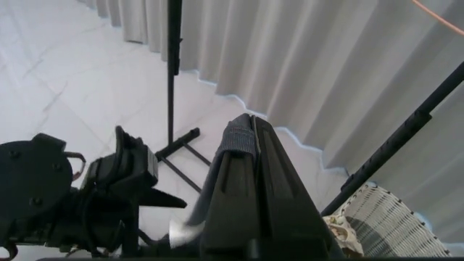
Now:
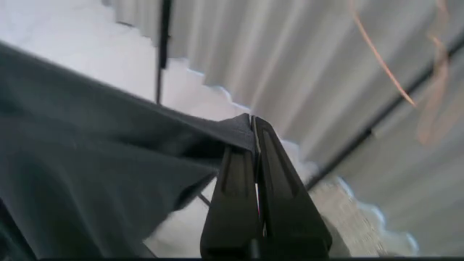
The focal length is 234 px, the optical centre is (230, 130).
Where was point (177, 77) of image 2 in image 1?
[189, 89]
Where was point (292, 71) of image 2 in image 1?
[310, 71]
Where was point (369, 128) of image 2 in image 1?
[424, 111]
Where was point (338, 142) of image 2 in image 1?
[367, 143]
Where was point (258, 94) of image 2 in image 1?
[274, 99]
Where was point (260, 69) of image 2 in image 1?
[275, 73]
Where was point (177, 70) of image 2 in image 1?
[189, 82]
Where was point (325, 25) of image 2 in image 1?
[343, 17]
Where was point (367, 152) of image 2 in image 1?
[402, 151]
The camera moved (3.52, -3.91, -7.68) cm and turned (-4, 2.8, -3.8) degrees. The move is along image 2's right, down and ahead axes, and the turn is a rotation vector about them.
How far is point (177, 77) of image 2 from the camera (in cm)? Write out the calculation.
Match in image 1: (189, 89)
Lens distortion: small
Without the rotation = (189, 89) rotated by (4, -2.8, 3.8) degrees = (180, 68)
Disparity in y = 68 - 77 = -9 px, too small to triangulate
Depth by eye: about 163.2 cm
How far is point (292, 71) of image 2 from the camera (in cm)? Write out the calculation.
Match in image 1: (310, 71)
Lens distortion: small
Without the rotation = (310, 71) rotated by (4, -2.8, 3.8) degrees = (303, 60)
Disparity in x = 303 - 292 = 11 px
Pixels from centre = 303 - 230 = 73 px
Depth = (focal length * move right - pixels from centre * move ahead) / disparity = (234 * 3.52 - 73 * (-7.68)) / 11 = (823.68 - (-560.64)) / 11 = 1384.32 / 11 = 125.8 cm
